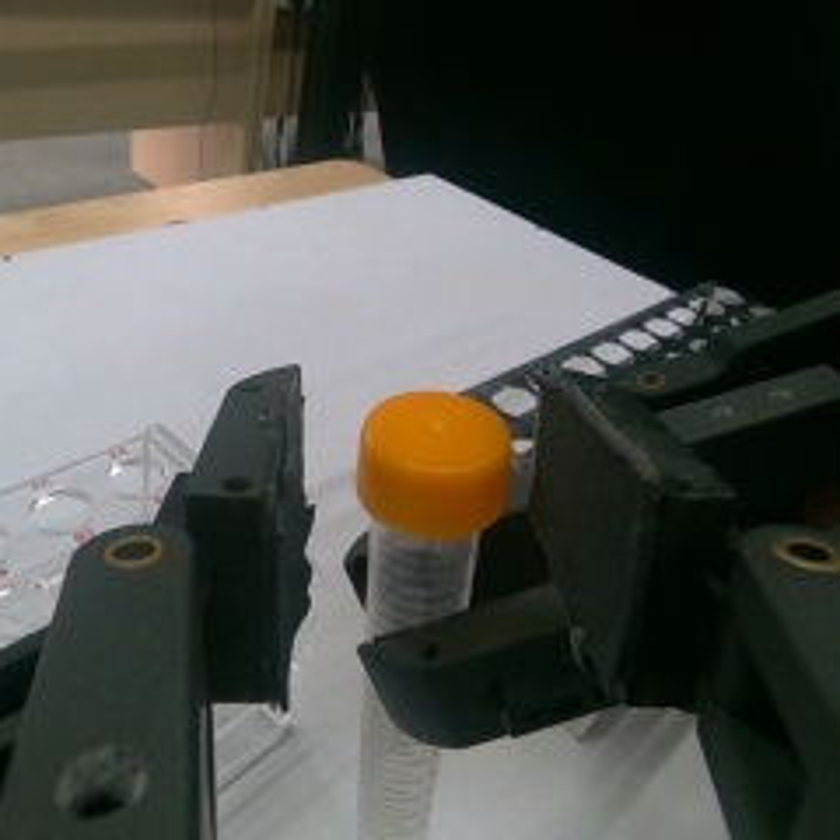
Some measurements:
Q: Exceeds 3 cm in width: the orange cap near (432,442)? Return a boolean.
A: False
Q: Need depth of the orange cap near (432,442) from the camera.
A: ~10.0 cm
